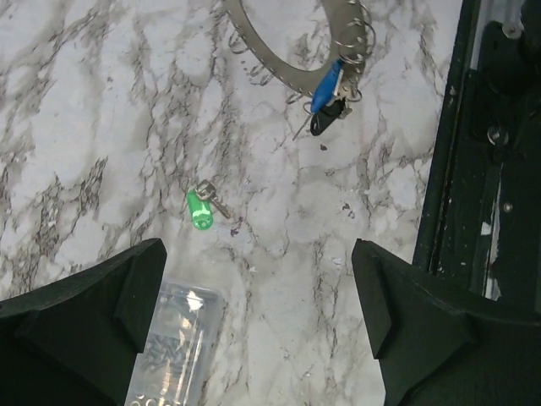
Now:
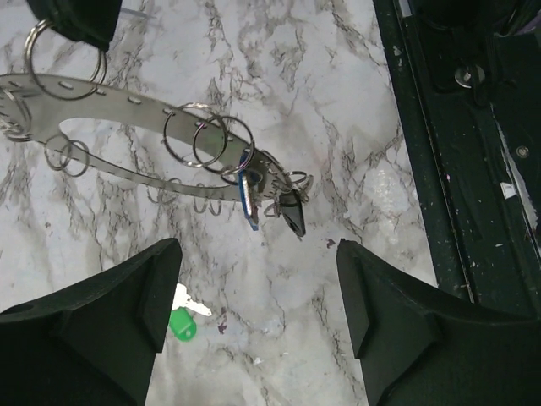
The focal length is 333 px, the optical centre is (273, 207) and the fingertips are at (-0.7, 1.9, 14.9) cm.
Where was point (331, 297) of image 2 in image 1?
[330, 246]
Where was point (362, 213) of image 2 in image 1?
[378, 196]
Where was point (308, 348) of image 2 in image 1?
[296, 276]
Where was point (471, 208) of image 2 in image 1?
[456, 229]
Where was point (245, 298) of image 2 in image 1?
[262, 217]
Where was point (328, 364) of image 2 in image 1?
[307, 294]
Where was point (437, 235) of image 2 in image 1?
[422, 239]
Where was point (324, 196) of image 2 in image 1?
[355, 170]
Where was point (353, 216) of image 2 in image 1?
[371, 195]
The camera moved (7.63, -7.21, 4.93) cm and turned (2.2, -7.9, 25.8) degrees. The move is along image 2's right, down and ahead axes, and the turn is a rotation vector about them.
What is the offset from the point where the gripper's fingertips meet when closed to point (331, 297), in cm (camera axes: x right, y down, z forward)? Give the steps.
Match in image 1: (330, 246)
Lens distortion: small
With the camera's turn undone = (330, 246) rotated by (-2.2, 7.9, -25.8) degrees = (392, 220)
Parallax in y = 220 − 297 = -77 px
Pixels from centre = 220 − 207 = 13 px
Depth = (focal length × move down − pixels from centre × move ahead) / parallax = (333 × (-7.21) − 13 × 4.93) / (-77) = (-2400.93 − 64.09) / (-77) = -2465.02 / (-77) = 32.0 cm
Right of the camera = (x − centre x) × depth / focal length = (331 − 273) × 32.0 / 333 = 5.6 cm
Down from the camera = (y − centre y) × depth / focal length = (297 − 207) × 32.0 / 333 = 8.6 cm
From the fingertips = (right, down, depth) − fingertips = (5.6, 8.6, 32.0) − (-0.7, 1.9, 14.9) = (6.3, 6.7, 17.1) cm
Would the fingertips close on that exact spot? no
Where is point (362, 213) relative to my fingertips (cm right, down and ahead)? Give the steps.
Match in image 1: (378, 196)
Lens distortion: small
With the camera's turn undone = (378, 196) rotated by (-2.2, 7.9, -25.8) degrees = (416, 151)
Parallax in y = 151 − 213 = -62 px
Pixels from centre = 151 − 207 = -56 px
Depth = (focal length × move down − pixels from centre × move ahead) / parallax = (333 × (-7.21) − (-56) × 4.93) / (-62) = (-2400.93 − (-276.08)) / (-62) = -2124.85 / (-62) = 34.3 cm
Right of the camera = (x − centre x) × depth / focal length = (362 − 273) × 34.3 / 333 = 9.2 cm
Down from the camera = (y − centre y) × depth / focal length = (213 − 207) × 34.3 / 333 = 0.6 cm
From the fingertips = (right, down, depth) − fingertips = (9.2, 0.6, 34.3) − (-0.7, 1.9, 14.9) = (9.9, -1.3, 19.4) cm
Would the fingertips close on that exact spot? no
